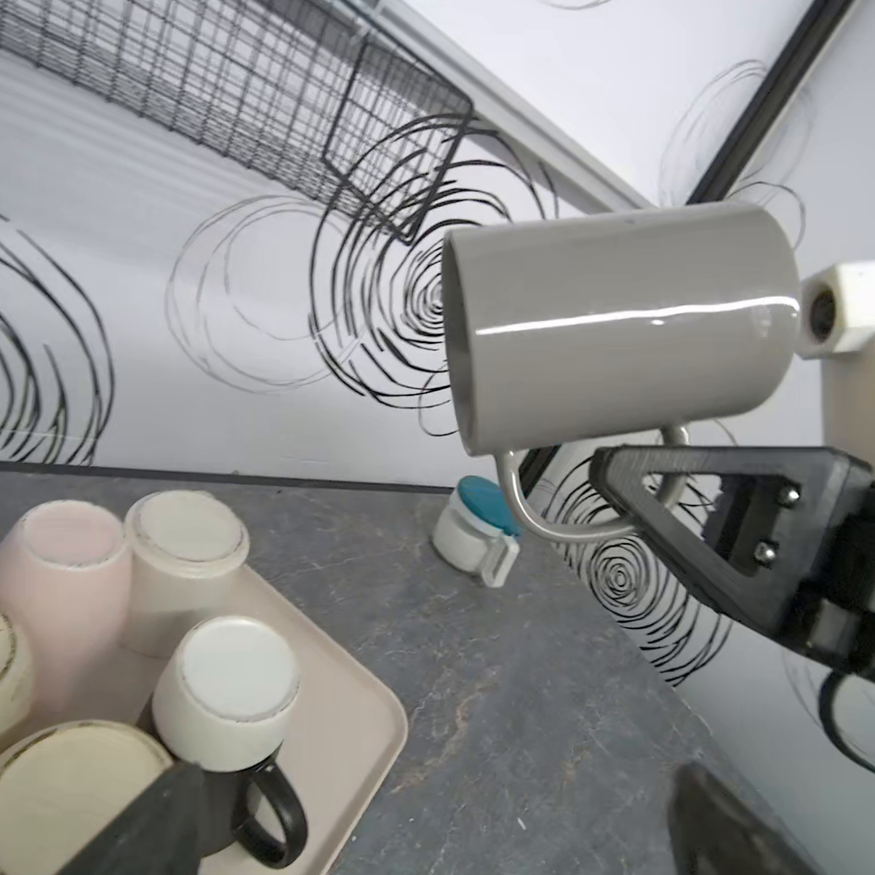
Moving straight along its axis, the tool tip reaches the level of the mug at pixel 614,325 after 13 centimetres.
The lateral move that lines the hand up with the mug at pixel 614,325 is 6 centimetres right.
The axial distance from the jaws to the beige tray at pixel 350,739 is 23 centimetres.
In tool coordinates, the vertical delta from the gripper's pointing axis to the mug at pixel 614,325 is 4 centimetres up.
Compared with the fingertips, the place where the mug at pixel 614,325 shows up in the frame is higher.
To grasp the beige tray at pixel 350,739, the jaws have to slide left.
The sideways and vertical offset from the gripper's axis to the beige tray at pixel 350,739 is 6 centimetres left and 27 centimetres down.
